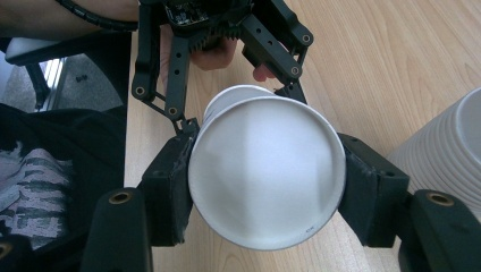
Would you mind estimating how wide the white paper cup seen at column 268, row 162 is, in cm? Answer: Just about 5.4 centimetres.
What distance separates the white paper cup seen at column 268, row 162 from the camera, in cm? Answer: Around 8.7 centimetres.
